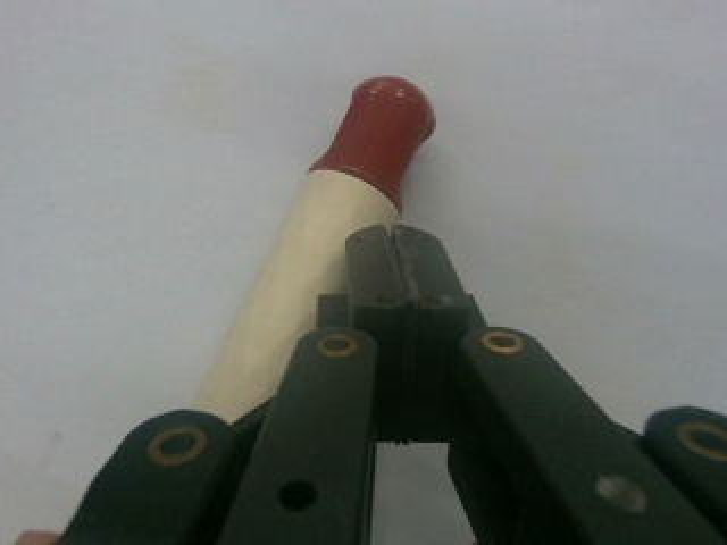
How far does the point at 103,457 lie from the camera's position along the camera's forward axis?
0.108 m

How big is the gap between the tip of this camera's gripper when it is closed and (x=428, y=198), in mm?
32

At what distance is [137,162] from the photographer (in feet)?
0.430

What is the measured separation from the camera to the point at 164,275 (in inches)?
4.77

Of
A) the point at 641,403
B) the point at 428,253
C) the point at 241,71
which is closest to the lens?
the point at 428,253

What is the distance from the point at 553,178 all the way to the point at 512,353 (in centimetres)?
7.5

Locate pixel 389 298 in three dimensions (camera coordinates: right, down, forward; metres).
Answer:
(0.004, 0.004, 0.080)

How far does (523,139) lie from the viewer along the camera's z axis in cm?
13.6

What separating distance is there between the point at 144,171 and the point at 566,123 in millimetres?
116

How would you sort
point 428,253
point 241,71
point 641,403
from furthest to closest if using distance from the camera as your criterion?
point 241,71 → point 641,403 → point 428,253

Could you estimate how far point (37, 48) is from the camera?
14.2 centimetres

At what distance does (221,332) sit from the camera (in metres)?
0.117

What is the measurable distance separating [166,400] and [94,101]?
0.087 m

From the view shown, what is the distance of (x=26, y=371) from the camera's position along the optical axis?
11.3cm

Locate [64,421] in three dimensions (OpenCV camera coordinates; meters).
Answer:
(-0.068, 0.034, 0.110)

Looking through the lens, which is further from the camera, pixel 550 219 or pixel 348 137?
pixel 550 219

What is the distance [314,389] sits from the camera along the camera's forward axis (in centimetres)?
6.4

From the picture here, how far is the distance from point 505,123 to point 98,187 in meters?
0.111

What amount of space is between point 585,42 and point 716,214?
62 mm

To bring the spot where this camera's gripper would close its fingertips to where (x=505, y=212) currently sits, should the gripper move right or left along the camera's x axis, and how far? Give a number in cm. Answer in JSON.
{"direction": "right", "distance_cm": 3.0}

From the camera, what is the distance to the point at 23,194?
127mm

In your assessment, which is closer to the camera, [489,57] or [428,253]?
[428,253]

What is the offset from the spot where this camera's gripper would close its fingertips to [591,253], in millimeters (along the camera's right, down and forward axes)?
(51, -11, 13)

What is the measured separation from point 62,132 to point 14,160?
14 millimetres

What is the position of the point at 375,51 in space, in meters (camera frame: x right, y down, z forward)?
(0.004, -0.065, 0.144)

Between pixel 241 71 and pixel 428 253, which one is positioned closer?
pixel 428 253

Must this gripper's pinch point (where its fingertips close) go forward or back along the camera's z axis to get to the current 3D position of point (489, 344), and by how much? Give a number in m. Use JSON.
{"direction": "back", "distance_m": 0.038}
